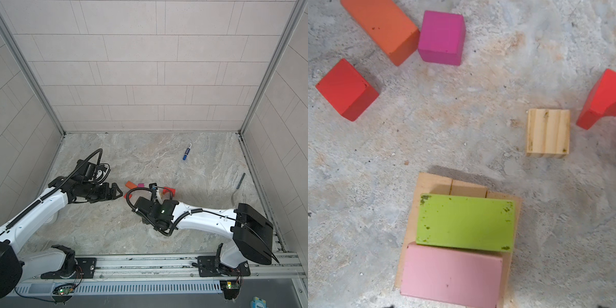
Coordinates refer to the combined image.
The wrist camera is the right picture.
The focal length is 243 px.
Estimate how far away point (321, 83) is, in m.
0.180
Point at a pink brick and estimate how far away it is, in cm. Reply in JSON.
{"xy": [450, 275], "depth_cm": 14.8}
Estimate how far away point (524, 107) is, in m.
0.187
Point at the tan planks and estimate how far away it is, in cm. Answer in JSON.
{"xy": [431, 183], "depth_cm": 17.0}
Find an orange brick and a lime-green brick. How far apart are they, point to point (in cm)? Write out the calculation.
Orange brick: at (380, 19), depth ~ 18.2 cm
Lime-green brick: at (465, 221), depth ~ 15.1 cm
Difference in the image plane ~ 15.3 cm
Depth difference = 18.2 - 15.1 = 3.1 cm
Distance = sqrt(difference in the image plane**2 + depth difference**2) = sqrt(15.3**2 + 3.1**2) = 15.6 cm
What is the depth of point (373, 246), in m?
0.181
